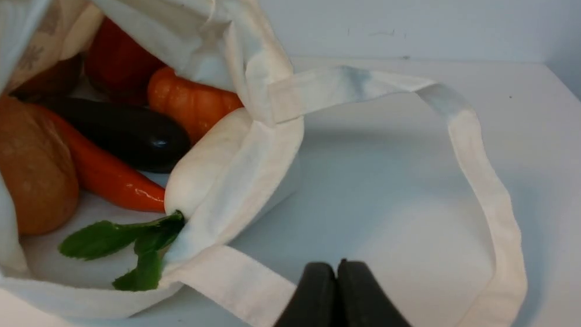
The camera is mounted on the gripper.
Operator: closer to camera: the spot at pixel (263, 113) or the spot at pixel (570, 176)?
Robot: From the camera's viewpoint, the closer of the spot at pixel (263, 113) and the spot at pixel (570, 176) is the spot at pixel (263, 113).
Operator: Give the 3D distance separating the spot at pixel (446, 162) and the spot at pixel (436, 251). Measure in centimetres.
Robot: Taking depth into account, the spot at pixel (446, 162) and the spot at pixel (436, 251) are 9.4 centimeters apart.
Operator: Check whether the distance from the camera to the spot at pixel (99, 188) is below 20 centimeters. (yes/no)
Robot: No.
Operator: Of the spot at pixel (286, 127) and the spot at pixel (92, 26), which lies nearer to the camera?
Robot: Measured from the camera, the closer of the spot at pixel (286, 127) and the spot at pixel (92, 26) is the spot at pixel (286, 127).
Operator: The spot at pixel (446, 162) is how far from the camera, in centimetres?
Robot: In camera coordinates, the spot at pixel (446, 162) has a depth of 38.9 centimeters.
